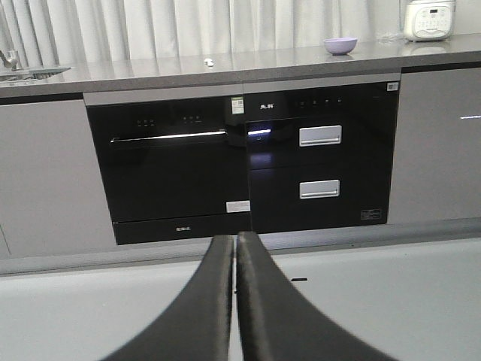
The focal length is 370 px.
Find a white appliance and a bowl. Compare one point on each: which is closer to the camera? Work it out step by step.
White appliance: pixel (430, 18), depth ≈ 164.0 cm
Bowl: pixel (340, 45), depth ≈ 145.1 cm
Depths: 145.1 < 164.0
Closer to the camera: bowl
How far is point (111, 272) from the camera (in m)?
1.609
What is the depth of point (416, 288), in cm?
139.0
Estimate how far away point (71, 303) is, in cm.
144.6
